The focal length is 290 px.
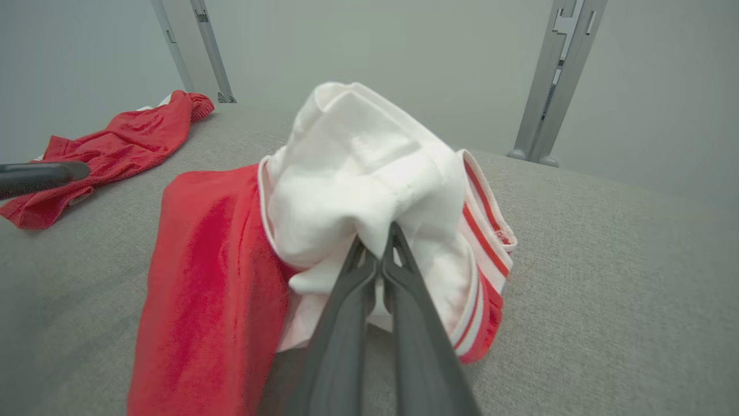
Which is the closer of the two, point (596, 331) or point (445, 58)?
point (596, 331)

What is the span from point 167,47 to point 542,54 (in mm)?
965

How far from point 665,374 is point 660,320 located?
3.5 cm

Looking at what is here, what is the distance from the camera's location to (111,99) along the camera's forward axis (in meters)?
0.736

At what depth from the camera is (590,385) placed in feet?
0.449

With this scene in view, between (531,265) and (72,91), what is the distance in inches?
39.93

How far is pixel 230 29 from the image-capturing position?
827 millimetres

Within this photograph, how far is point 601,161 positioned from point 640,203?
32.7 cm

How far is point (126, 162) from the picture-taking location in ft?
1.039

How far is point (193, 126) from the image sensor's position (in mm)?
433

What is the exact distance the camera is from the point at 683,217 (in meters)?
0.239

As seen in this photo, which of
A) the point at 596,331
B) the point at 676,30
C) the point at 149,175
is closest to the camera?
the point at 596,331

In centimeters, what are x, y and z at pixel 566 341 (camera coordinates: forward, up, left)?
(15.4, -7.5, -10.9)

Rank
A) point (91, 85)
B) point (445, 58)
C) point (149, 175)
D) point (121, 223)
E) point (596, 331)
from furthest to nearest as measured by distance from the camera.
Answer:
point (91, 85) → point (445, 58) → point (149, 175) → point (121, 223) → point (596, 331)

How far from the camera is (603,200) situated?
26.0 centimetres

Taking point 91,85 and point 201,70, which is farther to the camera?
point 201,70

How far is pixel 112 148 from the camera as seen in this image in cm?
31.9

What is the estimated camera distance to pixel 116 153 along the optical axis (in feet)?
1.032

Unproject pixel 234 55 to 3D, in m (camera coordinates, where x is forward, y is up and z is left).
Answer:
(0.876, 0.470, 0.419)

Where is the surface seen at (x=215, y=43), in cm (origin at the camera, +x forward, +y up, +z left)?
(89.0, 51.7, 48.7)

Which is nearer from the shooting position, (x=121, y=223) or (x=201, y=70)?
(x=121, y=223)

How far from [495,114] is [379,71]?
0.279 metres

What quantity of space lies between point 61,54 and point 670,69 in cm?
120.7
